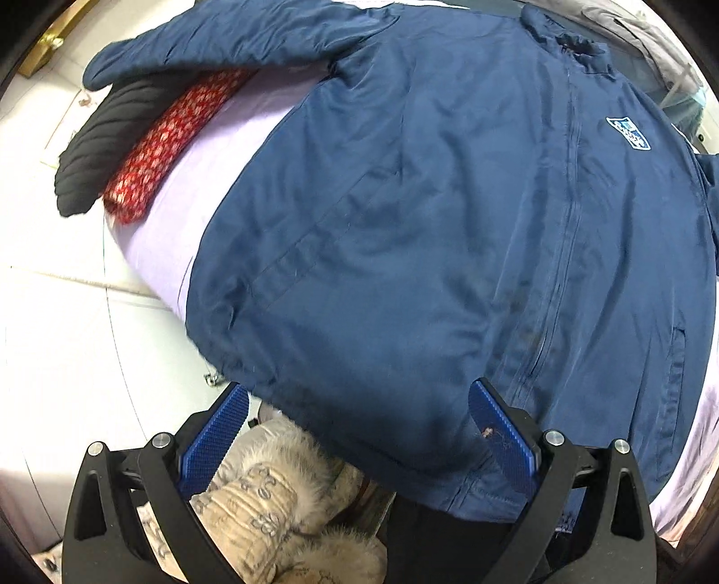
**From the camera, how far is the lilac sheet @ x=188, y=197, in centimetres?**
30.6 cm

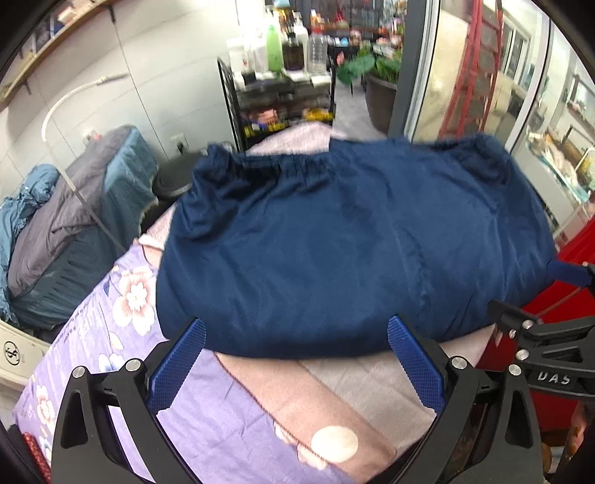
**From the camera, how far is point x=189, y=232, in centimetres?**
23.4 cm

